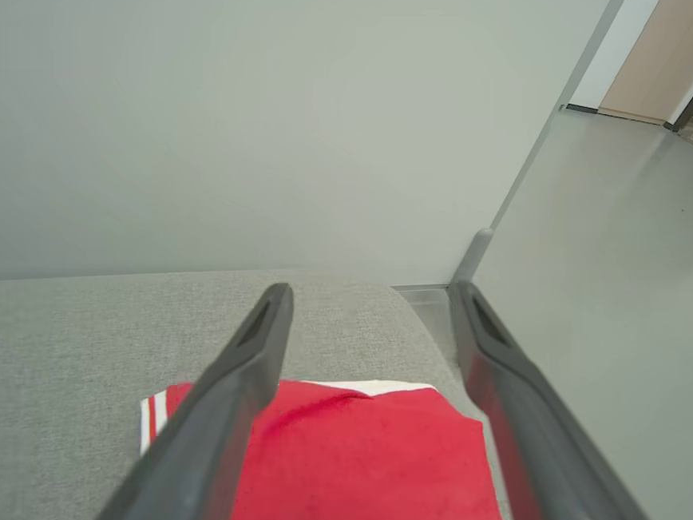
How much distance separates the camera from the surface at (74, 325)? I need it in inches. Roughly is fine. Digits only.
12
How much distance separates the camera from the surface at (645, 49)? I need it in inches. Roughly is fine. Digits only.
102
How much distance separates the camera from the surface at (244, 186)? I need it in inches. Roughly is fine. Digits only.
24
How much distance separates the camera from the surface at (485, 42)? I need it in inches. Roughly is fine. Digits only.
21
How much distance separates the camera from the surface at (378, 247)? I need it in inches. Roughly is fine. Digits only.
30
How much distance separates the camera from the surface at (639, 128)? I need it in inches. Roughly is fine. Digits only.
124
